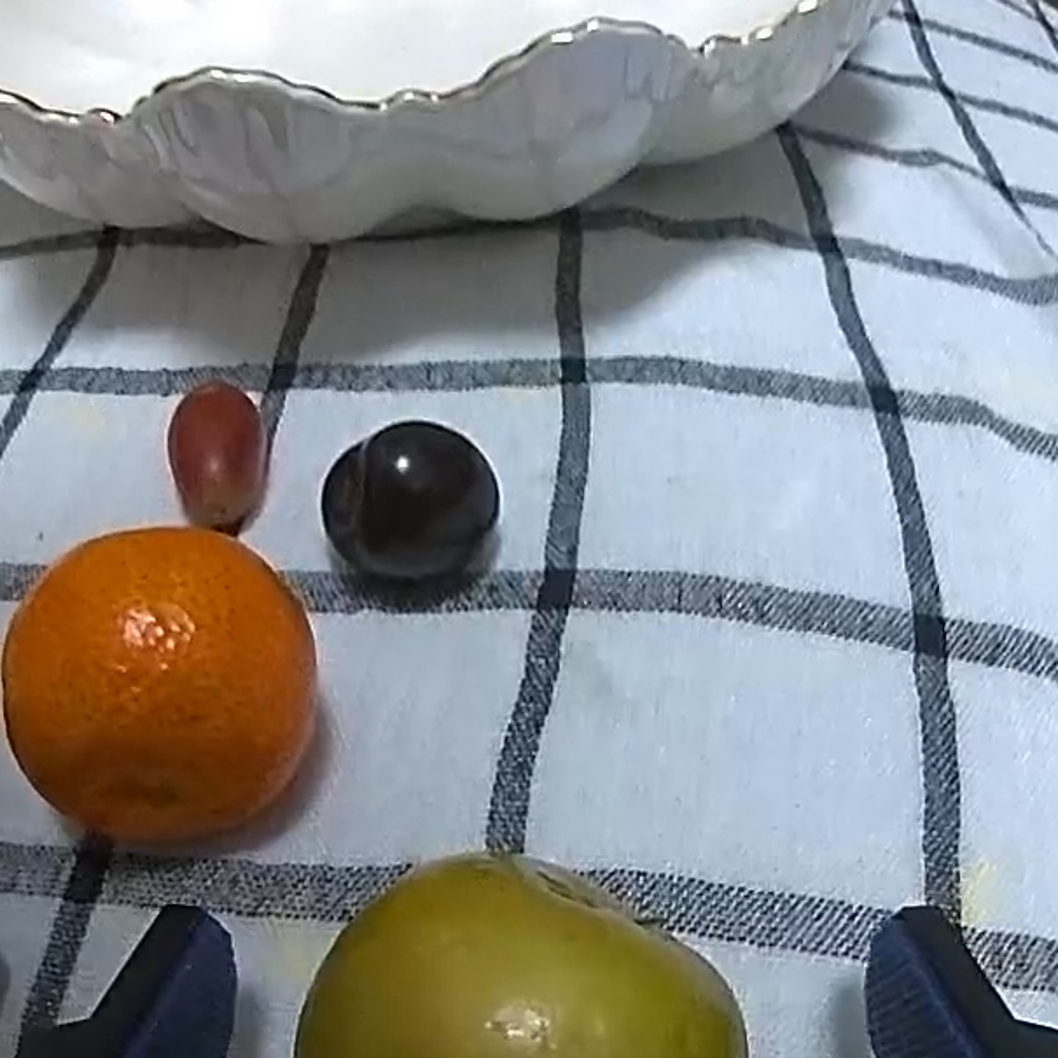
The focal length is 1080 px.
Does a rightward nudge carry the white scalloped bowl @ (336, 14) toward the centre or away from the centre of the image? toward the centre
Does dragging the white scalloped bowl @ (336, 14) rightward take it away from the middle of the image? no
